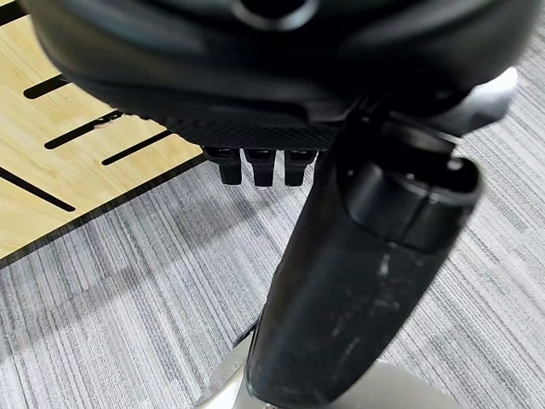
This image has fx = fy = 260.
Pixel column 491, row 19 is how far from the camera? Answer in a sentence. Its depth is about 39 mm.
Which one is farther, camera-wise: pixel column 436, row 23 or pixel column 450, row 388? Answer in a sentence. It's pixel column 450, row 388.
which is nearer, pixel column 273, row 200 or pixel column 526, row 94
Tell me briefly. Going with pixel column 273, row 200.
